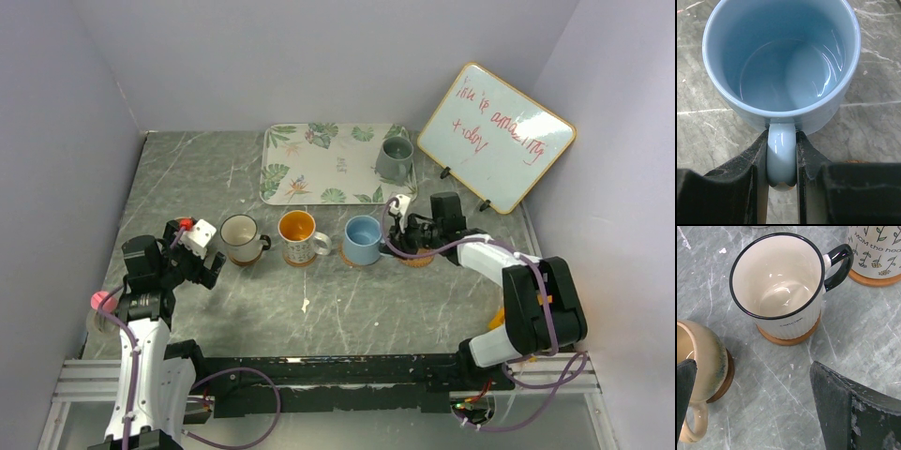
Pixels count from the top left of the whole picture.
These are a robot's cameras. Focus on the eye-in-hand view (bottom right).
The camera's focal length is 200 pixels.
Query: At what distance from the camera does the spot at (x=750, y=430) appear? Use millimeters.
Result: 254 millimeters
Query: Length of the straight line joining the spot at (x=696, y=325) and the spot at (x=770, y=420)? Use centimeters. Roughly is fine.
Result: 15 centimeters
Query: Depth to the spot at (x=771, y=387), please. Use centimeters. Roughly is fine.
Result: 26 centimeters
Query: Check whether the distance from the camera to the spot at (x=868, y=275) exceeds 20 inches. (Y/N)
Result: N
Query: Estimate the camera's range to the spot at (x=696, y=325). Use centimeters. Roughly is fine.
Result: 21 centimeters
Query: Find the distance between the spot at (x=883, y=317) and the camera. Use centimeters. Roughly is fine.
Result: 27 centimeters
